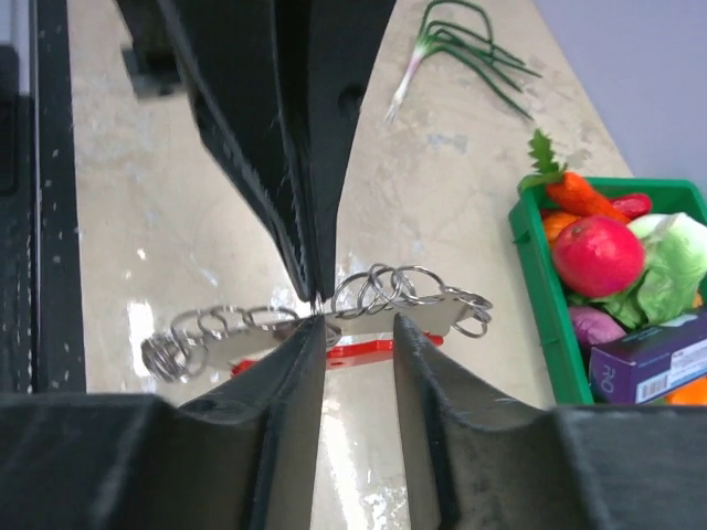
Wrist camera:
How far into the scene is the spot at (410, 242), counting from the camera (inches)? Around 19.7 in
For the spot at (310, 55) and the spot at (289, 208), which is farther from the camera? The spot at (289, 208)
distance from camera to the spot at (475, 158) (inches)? Around 22.3 in
